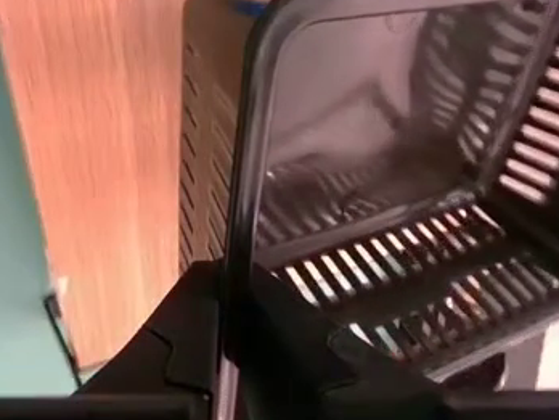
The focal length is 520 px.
I want to know how far the point at [8, 192] is from the point at [503, 203]. Measure in cm. Round it.
approximately 18 centimetres

How far is the point at [392, 308] located from the point at [233, 218] (cm)? Round it.
approximately 9 centimetres

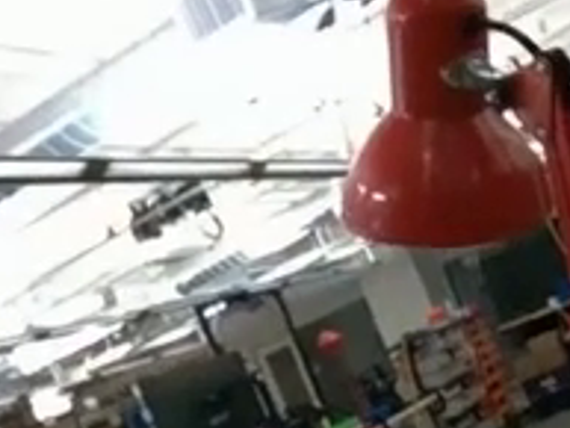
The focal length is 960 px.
I want to know how far the point at [385, 125] is from the point at [93, 332]. Measure in cm. Round it.
approximately 521 centimetres

How far is the point at [172, 411] located from the point at [482, 87] (cm)? Round it.
approximately 376 centimetres

